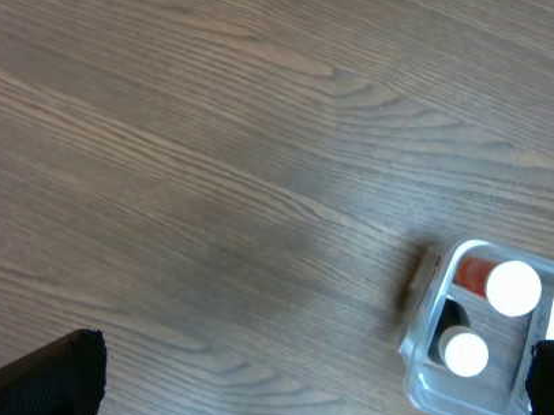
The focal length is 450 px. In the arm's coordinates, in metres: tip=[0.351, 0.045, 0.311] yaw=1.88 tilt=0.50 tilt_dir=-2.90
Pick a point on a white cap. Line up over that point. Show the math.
White cap: pixel (512, 280)
Spot straight below the gripper: (301, 249)
Offset right in the picture ≈ 0.131 m
Offset up in the picture ≈ -0.009 m
Picture right, in the arm's axes = (cos(yaw), sin(yaw)) = (cos(1.88), sin(1.88)) = (-0.304, 0.953)
Picture up, in the arm's axes = (-sin(yaw), cos(yaw)) = (-0.953, -0.304)
Move = offset right · picture right + offset up · picture up = 0.131 · (-0.304, 0.953) + (-0.009) · (-0.953, -0.304) = (-0.031, 0.128) m
Goal = tip + move = (0.351, 0.045) + (-0.031, 0.128) = (0.320, 0.173) m
Length of the move = √((-0.031)² + 0.128²) = 0.132 m
Already lined up (within 0.02 m)? 0.132 ≥ 0.02, so no
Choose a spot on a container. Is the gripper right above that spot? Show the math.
Container: pixel (482, 402)
Spot straight below the gripper: (301, 249)
Offset right in the picture ≈ 0.169 m
Offset up in the picture ≈ -0.141 m
Picture right, in the arm's axes = (cos(yaw), sin(yaw)) = (cos(1.88), sin(1.88)) = (-0.304, 0.953)
Picture up, in the arm's axes = (-sin(yaw), cos(yaw)) = (-0.953, -0.304)
Move = offset right · picture right + offset up · picture up = 0.169 · (-0.304, 0.953) + (-0.141) · (-0.953, -0.304) = (0.083, 0.204) m
Goal = tip + move = (0.351, 0.045) + (0.083, 0.204) = (0.434, 0.249) m
Length of the move = √(0.083² + 0.204²) = 0.220 m
Lined up (within 0.02 m)? 0.220 ≥ 0.02, so no
